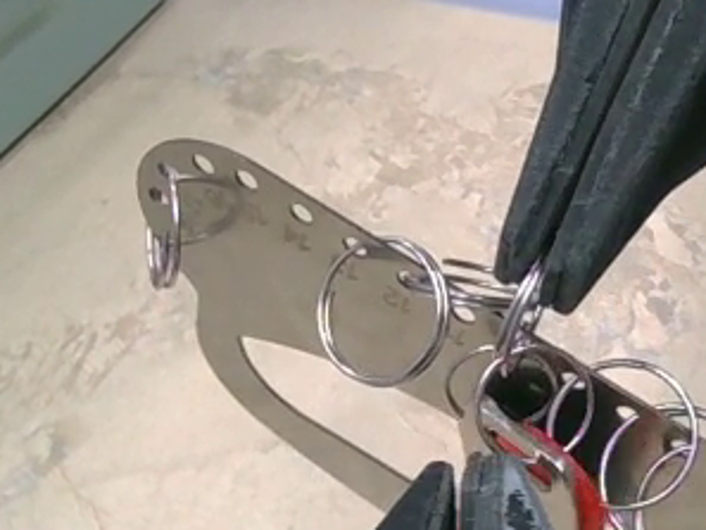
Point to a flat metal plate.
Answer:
(262, 234)

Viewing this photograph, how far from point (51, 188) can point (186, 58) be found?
15.8 centimetres

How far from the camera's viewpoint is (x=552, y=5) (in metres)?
0.821

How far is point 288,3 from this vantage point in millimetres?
821

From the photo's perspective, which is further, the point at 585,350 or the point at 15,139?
the point at 15,139

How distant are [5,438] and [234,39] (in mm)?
370

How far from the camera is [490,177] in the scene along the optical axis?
64.2 cm

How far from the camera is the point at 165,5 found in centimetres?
82.8

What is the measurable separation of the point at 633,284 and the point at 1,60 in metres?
0.400

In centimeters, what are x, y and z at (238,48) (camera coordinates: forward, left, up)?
(77.8, 7.8, 15.8)

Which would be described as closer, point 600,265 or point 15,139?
point 600,265

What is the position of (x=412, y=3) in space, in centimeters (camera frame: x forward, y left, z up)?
(81.0, -5.0, 20.4)

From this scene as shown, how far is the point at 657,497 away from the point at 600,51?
0.228 ft

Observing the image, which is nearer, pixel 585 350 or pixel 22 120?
pixel 585 350

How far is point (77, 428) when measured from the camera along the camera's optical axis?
524 millimetres

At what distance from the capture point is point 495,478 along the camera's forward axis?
12.9 cm

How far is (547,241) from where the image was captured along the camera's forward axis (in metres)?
0.139

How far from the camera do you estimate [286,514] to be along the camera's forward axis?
1.554 ft
